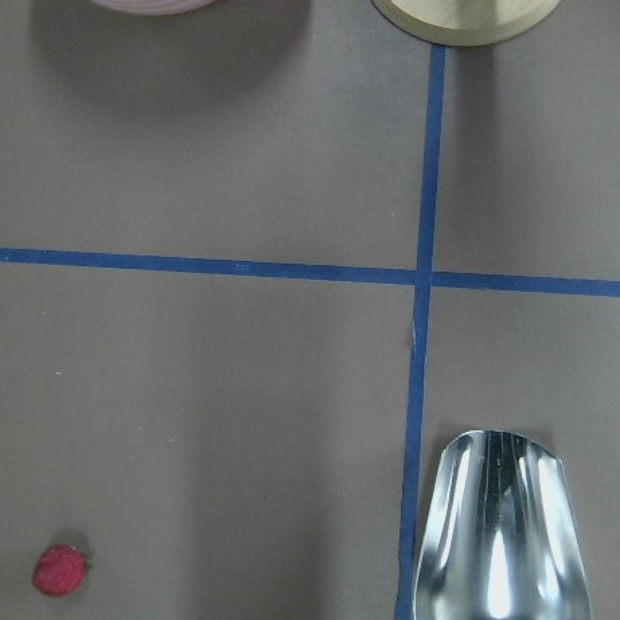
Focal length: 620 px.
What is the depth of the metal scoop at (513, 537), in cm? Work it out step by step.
True size ≈ 8.8 cm
Edges: (424, 537), (576, 537)
Size in pixels = 576 - 424 = 152 px
Distance = focal length * true size / size in pixels = 620 * 8.8 / 152 = 35.9 cm
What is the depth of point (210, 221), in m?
0.421
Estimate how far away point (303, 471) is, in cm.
40.0
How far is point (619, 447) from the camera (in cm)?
38.1
